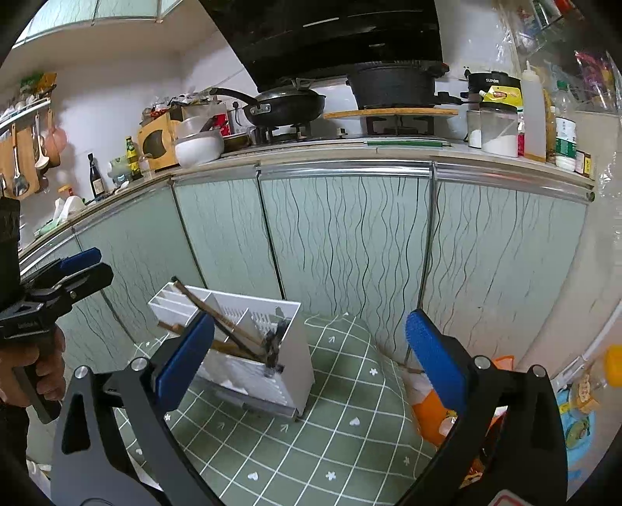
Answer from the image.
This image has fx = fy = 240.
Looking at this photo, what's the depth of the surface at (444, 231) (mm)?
462 mm
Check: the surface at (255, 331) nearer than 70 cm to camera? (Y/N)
Y
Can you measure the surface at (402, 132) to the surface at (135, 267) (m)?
1.054 m
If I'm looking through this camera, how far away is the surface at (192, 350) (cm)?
8.3 cm
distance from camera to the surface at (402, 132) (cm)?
67.3 cm
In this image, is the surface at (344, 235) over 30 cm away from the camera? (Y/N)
Y
